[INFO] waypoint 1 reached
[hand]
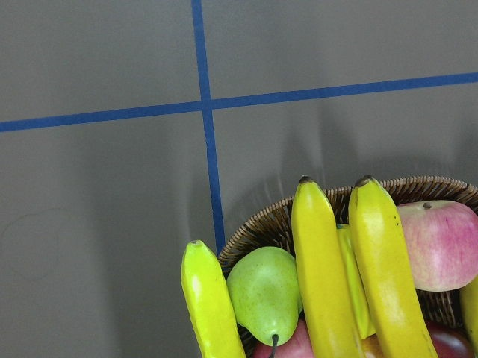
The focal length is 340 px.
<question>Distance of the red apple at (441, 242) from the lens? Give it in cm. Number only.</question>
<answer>26.7</answer>
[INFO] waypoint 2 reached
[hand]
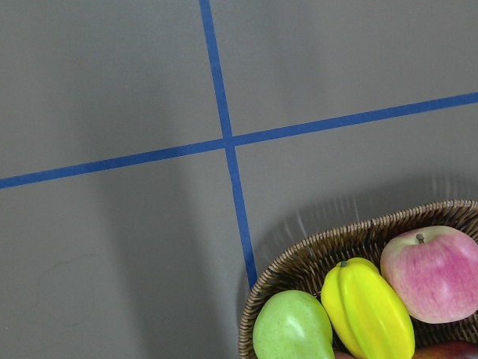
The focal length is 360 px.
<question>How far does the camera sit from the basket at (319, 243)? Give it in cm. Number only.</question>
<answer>34.5</answer>
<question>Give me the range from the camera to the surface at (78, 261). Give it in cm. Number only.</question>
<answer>38.4</answer>
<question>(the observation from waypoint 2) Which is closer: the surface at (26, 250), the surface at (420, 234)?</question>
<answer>surface at (420, 234)</answer>
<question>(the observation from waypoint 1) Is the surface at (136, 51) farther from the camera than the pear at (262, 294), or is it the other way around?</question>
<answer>surface at (136, 51)</answer>
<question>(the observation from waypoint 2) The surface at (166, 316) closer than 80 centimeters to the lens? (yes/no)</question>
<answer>yes</answer>
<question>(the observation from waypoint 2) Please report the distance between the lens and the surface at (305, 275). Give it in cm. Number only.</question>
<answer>37.4</answer>
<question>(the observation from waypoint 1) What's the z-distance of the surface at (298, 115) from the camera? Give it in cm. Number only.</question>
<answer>35.2</answer>
